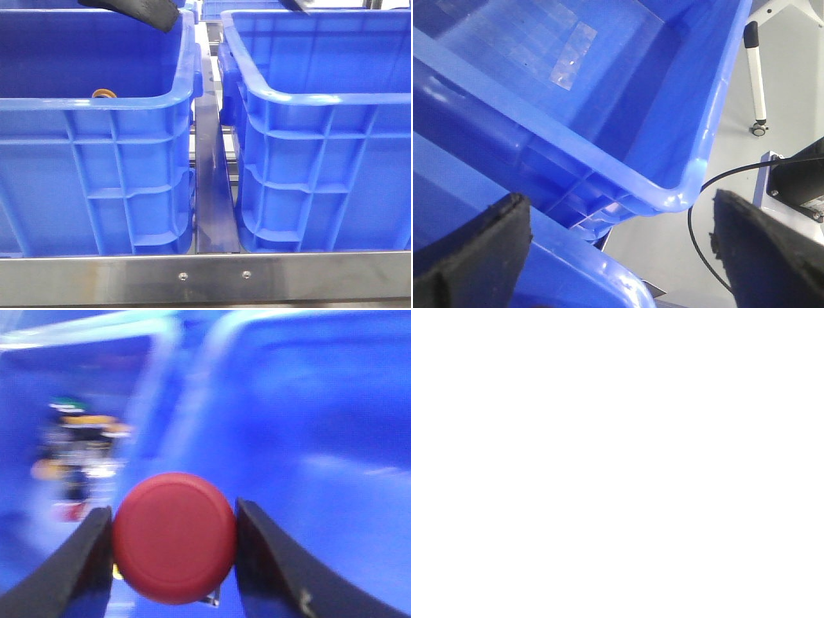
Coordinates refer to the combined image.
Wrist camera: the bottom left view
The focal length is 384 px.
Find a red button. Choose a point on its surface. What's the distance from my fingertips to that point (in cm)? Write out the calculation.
Where the fingertips would meet: at (174, 532), depth ≈ 11.7 cm
Red button: at (175, 537), depth ≈ 11.9 cm
Forward = object depth − fingertip depth = 11.9 − 11.7 = 0.2 cm
Right of the fingertips ≈ 0.0 cm
Down from the fingertips ≈ 0.2 cm
Straight-line distance = √(forward² + right² + down²) = √(0.2² + 0.0² + 0.2²) = 0.3 cm
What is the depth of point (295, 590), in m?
0.070
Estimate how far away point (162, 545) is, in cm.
11.9
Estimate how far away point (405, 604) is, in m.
0.259
